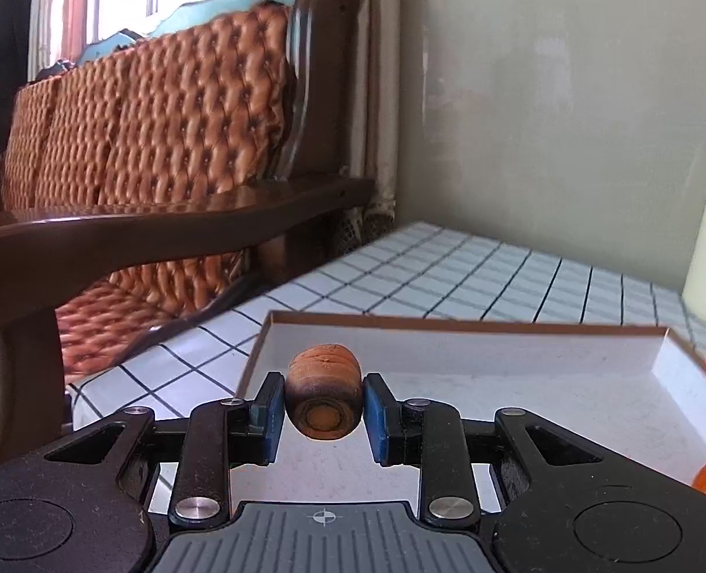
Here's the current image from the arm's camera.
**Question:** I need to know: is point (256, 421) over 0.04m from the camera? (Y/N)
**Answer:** Y.

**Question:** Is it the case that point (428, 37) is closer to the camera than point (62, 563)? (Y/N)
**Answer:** N.

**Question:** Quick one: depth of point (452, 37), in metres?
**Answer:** 0.591m.

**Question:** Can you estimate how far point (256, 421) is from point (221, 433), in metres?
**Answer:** 0.018m.

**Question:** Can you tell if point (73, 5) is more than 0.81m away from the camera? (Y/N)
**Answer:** Y.

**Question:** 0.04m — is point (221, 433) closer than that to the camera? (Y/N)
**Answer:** N.

